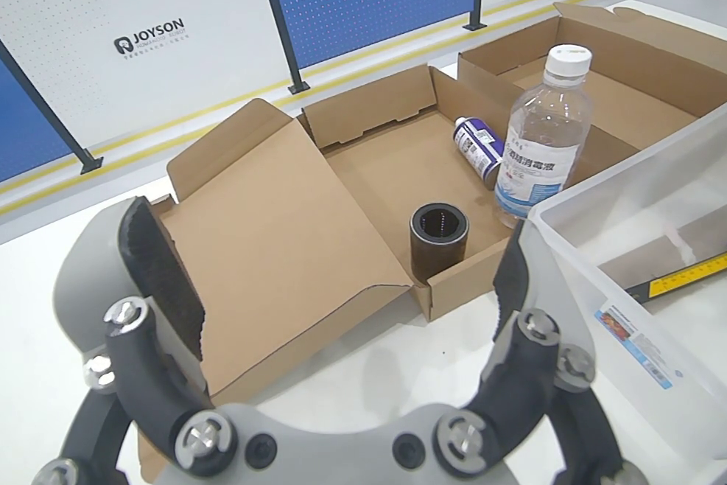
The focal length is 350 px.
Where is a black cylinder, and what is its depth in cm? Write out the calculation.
Position in the image: (440, 239)
Edges: (409, 243), (466, 243)
Size in pixels = 466 − 409 = 57 px
Physical size ≈ 4.8 cm
Distance = focal length × physical size / size in pixels = 350 × 4.8 / 57 = 29.5 cm
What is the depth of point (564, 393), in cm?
7.7
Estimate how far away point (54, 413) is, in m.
0.33
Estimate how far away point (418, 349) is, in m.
0.31
